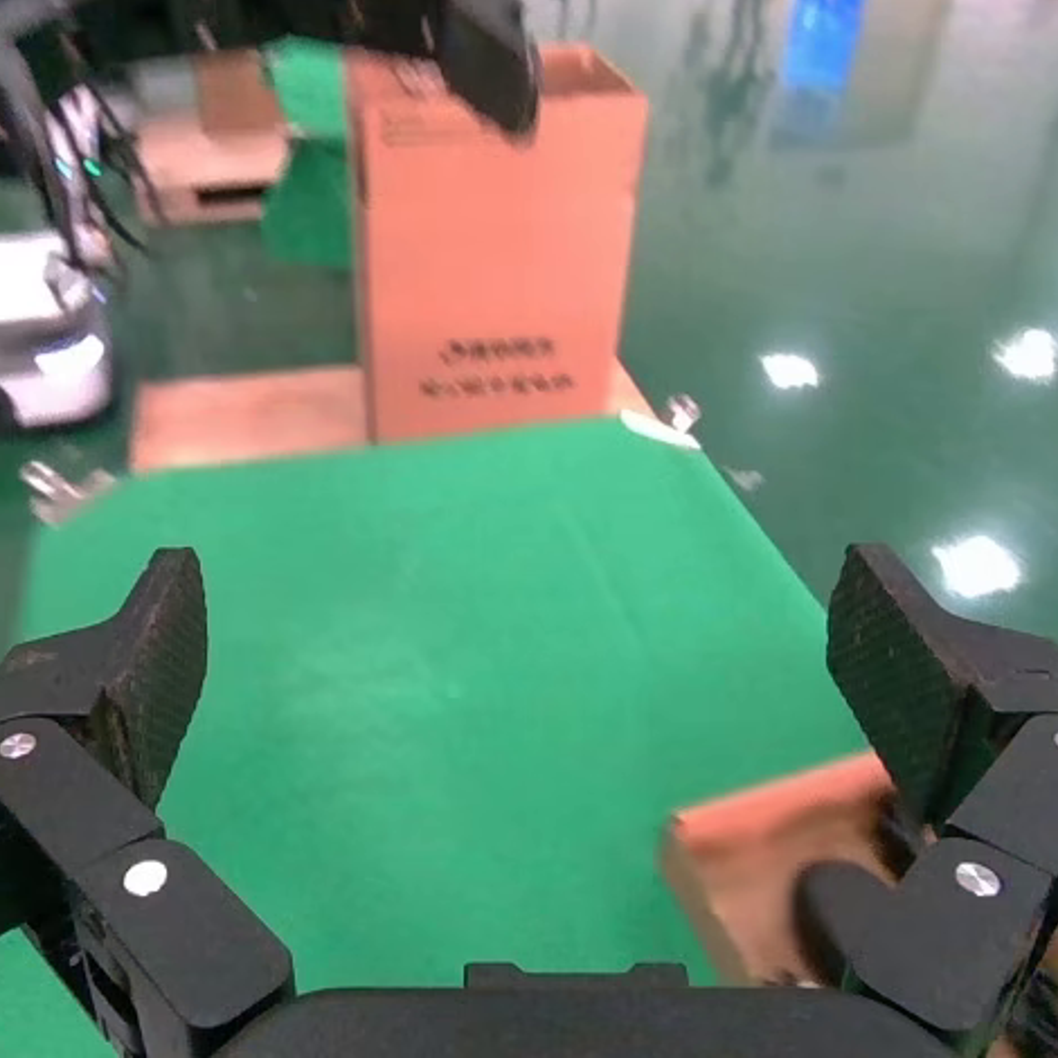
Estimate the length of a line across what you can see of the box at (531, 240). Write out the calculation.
True span ≈ 40.3 cm
Endpoints: (357, 248), (631, 236)
Span in pixels = √((631 − 357)² + (248 − 236)²) = 274 px
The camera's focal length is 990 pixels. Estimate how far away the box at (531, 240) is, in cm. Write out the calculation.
Depth = focal length × true span ÷ span in pixels = 990 × 40.3 ÷ 274 = 145.6 cm
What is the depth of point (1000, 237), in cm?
268.6
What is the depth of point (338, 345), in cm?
236.2
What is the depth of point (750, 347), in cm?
222.3
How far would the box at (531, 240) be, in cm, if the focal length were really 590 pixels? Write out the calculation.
Depth = focal length × true span ÷ span in pixels = 590 × 40.3 ÷ 274 = 86.8 cm
